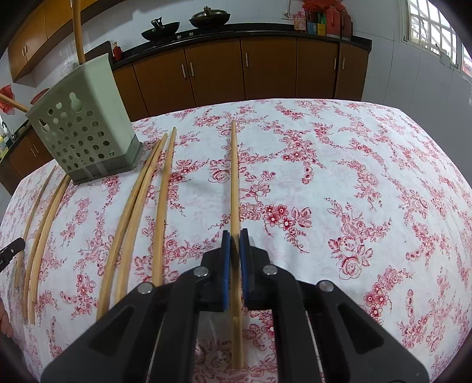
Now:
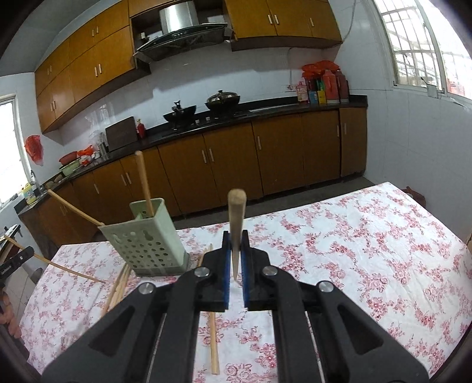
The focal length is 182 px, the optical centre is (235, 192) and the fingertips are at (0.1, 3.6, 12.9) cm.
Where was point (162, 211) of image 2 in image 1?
[99, 66]
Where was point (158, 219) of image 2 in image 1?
[91, 70]
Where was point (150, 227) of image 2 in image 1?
[78, 84]
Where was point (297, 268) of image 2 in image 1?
[307, 159]
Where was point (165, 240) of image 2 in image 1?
[99, 108]
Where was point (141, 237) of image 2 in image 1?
[69, 110]
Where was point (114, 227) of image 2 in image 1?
[38, 105]
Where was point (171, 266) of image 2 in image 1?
[111, 156]
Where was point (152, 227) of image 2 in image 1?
[81, 84]
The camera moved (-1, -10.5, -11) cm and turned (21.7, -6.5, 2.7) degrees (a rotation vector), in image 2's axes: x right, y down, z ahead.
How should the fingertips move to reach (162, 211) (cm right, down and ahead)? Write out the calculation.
Match in image 1: (99, 66)
Lens distortion: too large to triangulate
Depth by eye ≈ 27.8 cm
Right of the camera ≈ -11.9 cm
Down from the camera ≈ 3.2 cm
Offset = (right, down, depth) - fingertips = (-11.9, 3.2, 27.8) - (0.1, 3.6, 12.9) = (-12.0, -0.4, 14.9) cm
Between the fingers? no
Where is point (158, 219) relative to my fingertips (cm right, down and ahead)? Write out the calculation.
Match in image 1: (91, 70)
Lens distortion: too large to triangulate
Depth by eye ≈ 26.1 cm
Right of the camera ≈ -11.9 cm
Down from the camera ≈ 4.1 cm
Offset = (right, down, depth) - fingertips = (-11.9, 4.1, 26.1) - (0.1, 3.6, 12.9) = (-12.0, 0.5, 13.2) cm
Between the fingers? no
